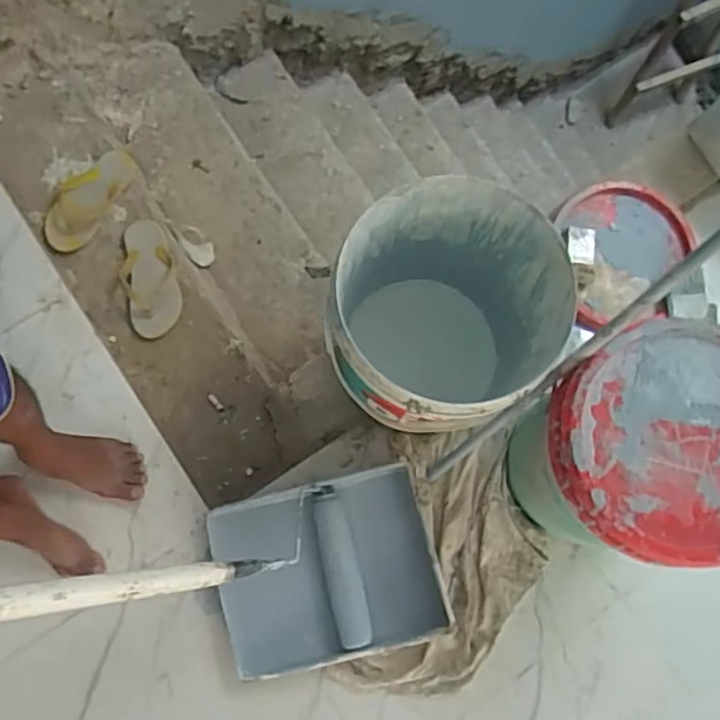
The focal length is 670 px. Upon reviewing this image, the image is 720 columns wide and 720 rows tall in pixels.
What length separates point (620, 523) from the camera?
806 millimetres

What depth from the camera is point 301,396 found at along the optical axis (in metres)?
1.184

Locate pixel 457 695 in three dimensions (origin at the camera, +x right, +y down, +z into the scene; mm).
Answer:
(160, 551, 1083)

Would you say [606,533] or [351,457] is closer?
[606,533]

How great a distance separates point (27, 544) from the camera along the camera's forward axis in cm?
101.1

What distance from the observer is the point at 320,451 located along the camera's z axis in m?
1.171

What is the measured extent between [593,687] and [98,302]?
111.0 centimetres

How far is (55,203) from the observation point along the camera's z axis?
4.166ft

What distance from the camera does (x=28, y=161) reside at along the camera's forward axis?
1.330m

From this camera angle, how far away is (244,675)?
1.029 meters

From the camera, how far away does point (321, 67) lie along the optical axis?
200.4cm

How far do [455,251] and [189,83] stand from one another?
84.9 cm

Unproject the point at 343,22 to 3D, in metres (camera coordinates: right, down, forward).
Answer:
(-0.045, -0.899, 1.845)

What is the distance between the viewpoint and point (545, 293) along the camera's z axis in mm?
950

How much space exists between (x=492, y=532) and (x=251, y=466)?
0.432 metres

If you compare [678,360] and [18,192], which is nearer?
[678,360]

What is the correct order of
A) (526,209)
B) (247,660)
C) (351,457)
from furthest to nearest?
1. (351,457)
2. (247,660)
3. (526,209)

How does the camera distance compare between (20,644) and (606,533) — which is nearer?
(606,533)

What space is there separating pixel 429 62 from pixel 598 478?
1.869 metres

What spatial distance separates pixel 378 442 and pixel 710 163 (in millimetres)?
819

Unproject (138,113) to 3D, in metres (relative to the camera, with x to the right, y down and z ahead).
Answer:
(-0.494, -0.547, 1.508)

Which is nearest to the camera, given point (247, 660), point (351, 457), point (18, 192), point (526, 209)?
point (526, 209)

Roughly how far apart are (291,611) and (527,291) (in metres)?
0.616
